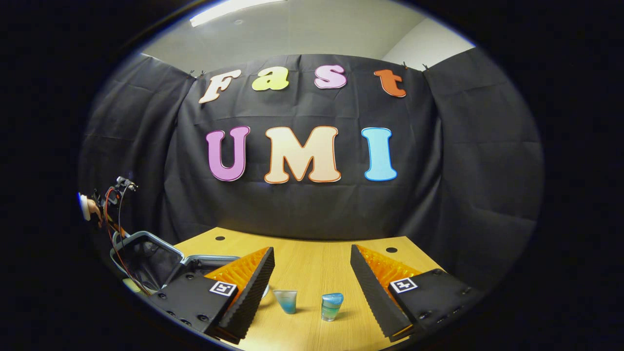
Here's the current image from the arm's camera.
Question: Camera distance of point (413, 232)?
[A] 1.038 meters [B] 0.718 meters [C] 0.496 meters [D] 0.343 meters
Answer: B

Question: How much is the distance from point (405, 80) to point (207, 280)?
[A] 2.853 meters [B] 0.672 meters [C] 1.385 meters
Answer: C

Question: what is distance of point (357, 262) to the camera
[A] 0.124 meters [B] 0.074 meters [C] 0.209 meters
Answer: A

Question: How far is point (297, 207) from me, looking through this camera?
[A] 1.987 meters [B] 0.745 meters [C] 1.217 meters
Answer: B

Question: Which has more distance from the camera: point (405, 80) or point (207, 280)?
[A] point (207, 280) [B] point (405, 80)
Answer: B

Question: Estimate how far from the lens point (324, 97) is.
[A] 0.781 meters [B] 1.360 meters
Answer: A

Question: From the camera, how far is point (344, 239)?
[A] 0.736 meters [B] 1.395 meters [C] 0.388 meters
Answer: A

